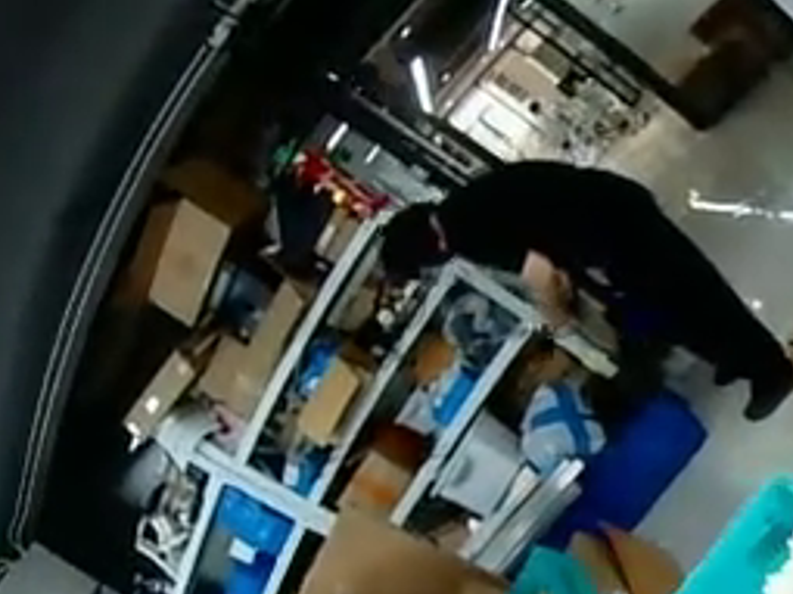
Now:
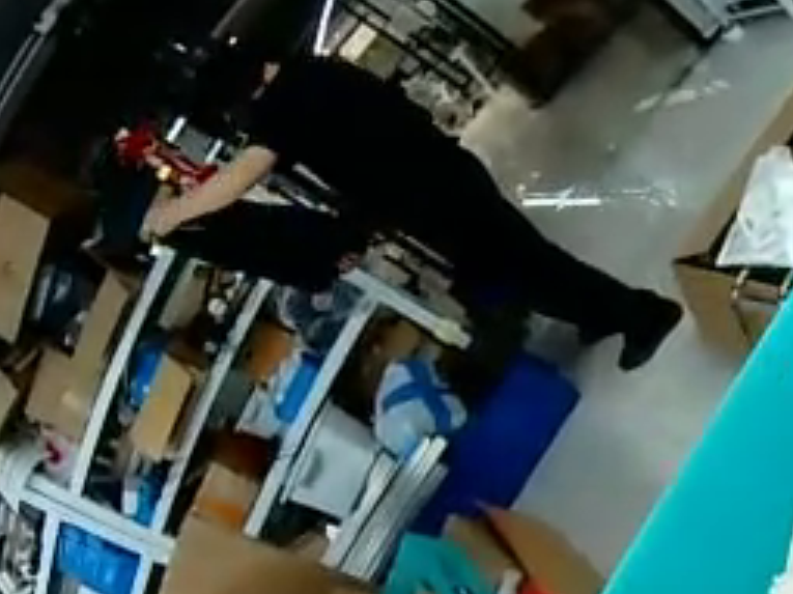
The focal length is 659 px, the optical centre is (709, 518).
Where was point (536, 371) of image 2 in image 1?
[671, 406]
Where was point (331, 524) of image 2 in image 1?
[473, 518]
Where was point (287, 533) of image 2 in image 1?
[432, 521]
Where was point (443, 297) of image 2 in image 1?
[596, 321]
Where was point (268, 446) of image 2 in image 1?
[424, 442]
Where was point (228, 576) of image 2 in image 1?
[376, 556]
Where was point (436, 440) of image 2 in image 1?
[575, 461]
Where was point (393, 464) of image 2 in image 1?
[535, 477]
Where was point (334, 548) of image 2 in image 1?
[473, 541]
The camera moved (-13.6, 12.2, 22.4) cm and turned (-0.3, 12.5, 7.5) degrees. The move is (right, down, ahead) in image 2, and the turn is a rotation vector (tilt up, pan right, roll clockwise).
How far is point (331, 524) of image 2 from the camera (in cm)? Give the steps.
Same point in image 1: (473, 518)
Lens distortion: too large to triangulate
Estimated depth: about 194.7 cm
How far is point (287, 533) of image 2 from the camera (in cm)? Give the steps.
Same point in image 1: (432, 521)
Lens distortion: too large to triangulate
Estimated depth: about 199.7 cm
